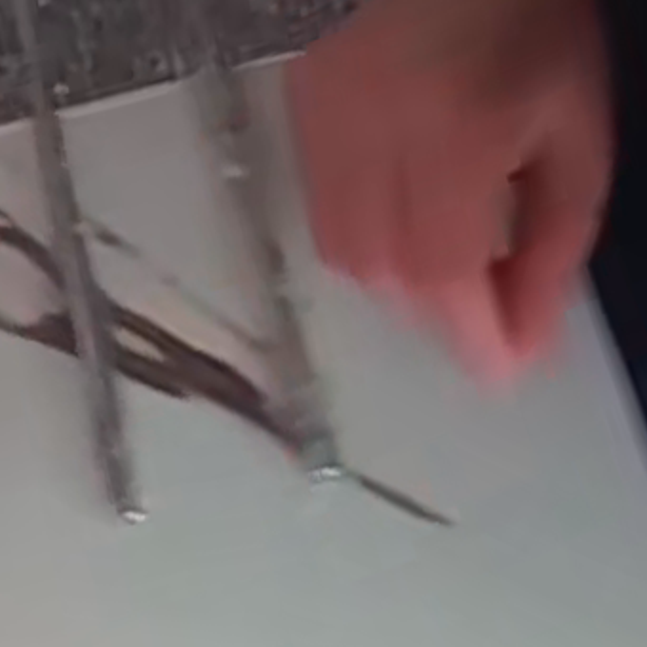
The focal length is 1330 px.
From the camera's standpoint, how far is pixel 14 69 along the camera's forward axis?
1.138 metres

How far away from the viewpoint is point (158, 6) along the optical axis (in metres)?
1.154

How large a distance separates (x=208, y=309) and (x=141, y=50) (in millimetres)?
840

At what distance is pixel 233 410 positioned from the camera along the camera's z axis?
1.131 feet

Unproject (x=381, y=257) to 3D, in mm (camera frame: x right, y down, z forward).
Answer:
(14, -16, 319)

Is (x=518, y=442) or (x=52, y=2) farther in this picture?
(x=52, y=2)

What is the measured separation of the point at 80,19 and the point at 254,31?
0.505 feet

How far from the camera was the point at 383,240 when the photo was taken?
31.9cm

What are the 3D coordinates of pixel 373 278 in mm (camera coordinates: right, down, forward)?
(12, -11, 322)

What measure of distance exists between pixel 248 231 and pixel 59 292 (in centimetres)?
5.3

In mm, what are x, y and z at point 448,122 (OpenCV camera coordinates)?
(29, -47, 311)

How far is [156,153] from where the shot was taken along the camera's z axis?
0.361 metres

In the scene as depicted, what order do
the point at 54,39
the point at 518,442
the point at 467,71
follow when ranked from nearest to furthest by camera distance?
the point at 467,71, the point at 518,442, the point at 54,39

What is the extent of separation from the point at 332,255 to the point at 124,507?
82 millimetres

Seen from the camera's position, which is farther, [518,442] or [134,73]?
[134,73]

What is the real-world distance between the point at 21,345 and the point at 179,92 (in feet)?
0.269

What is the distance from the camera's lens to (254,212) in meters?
0.352

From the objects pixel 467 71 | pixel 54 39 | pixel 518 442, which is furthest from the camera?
pixel 54 39

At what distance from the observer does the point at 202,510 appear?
0.340m

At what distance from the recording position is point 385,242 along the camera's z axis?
1.044ft

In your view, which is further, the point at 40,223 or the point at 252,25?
the point at 252,25

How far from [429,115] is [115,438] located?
4.51 inches

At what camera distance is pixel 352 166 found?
32.2 cm
